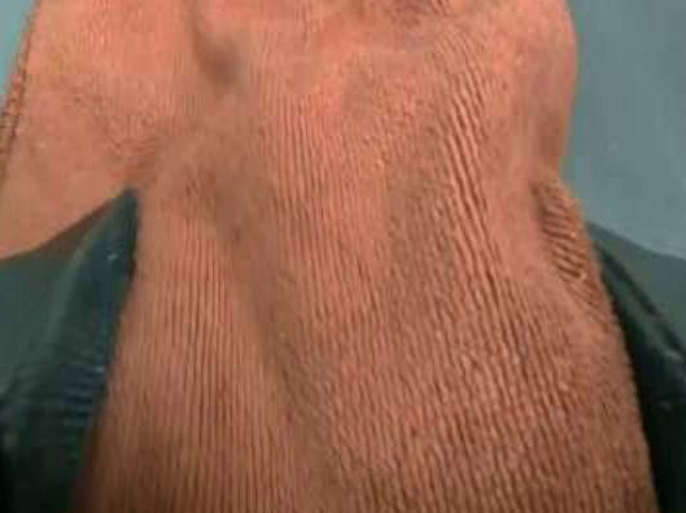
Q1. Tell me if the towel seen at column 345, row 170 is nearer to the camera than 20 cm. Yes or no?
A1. Yes

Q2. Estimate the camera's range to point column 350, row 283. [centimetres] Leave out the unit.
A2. 11.0

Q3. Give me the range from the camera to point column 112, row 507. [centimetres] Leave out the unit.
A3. 10.4

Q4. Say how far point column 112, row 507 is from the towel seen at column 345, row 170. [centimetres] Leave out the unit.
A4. 6.0

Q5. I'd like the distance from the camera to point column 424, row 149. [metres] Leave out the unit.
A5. 0.118

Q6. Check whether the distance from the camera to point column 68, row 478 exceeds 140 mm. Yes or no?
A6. No

